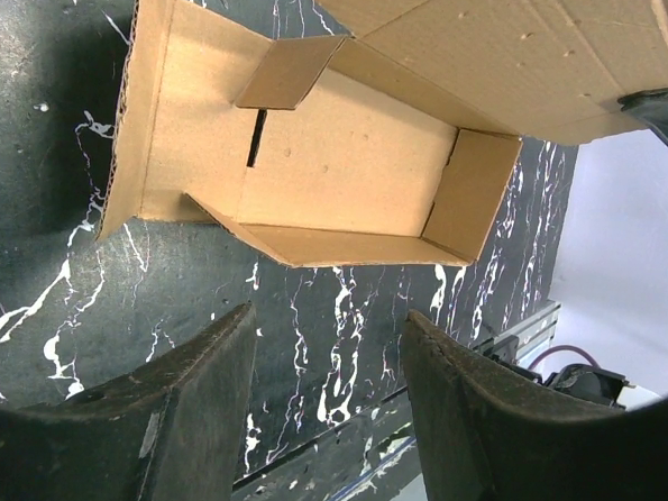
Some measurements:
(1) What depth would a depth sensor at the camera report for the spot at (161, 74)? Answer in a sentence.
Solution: The distance from the camera to the spot at (161, 74) comes out to 17.2 cm.
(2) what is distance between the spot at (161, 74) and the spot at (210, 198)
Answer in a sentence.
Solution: The actual distance between the spot at (161, 74) and the spot at (210, 198) is close to 5.8 cm.
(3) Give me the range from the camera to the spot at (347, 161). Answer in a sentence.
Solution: The estimated depth of the spot at (347, 161) from the camera is 26.4 cm.
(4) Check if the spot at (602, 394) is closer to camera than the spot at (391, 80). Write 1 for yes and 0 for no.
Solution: 0
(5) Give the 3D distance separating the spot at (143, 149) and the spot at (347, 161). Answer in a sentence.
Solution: The real-world distance between the spot at (143, 149) and the spot at (347, 161) is approximately 12.5 cm.
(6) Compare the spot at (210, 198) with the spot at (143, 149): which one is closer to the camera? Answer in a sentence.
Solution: The spot at (210, 198) and the spot at (143, 149) differ in depth, and the closer of them is the spot at (143, 149).
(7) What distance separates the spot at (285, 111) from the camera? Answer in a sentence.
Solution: From the lens, the spot at (285, 111) is about 22.4 cm away.
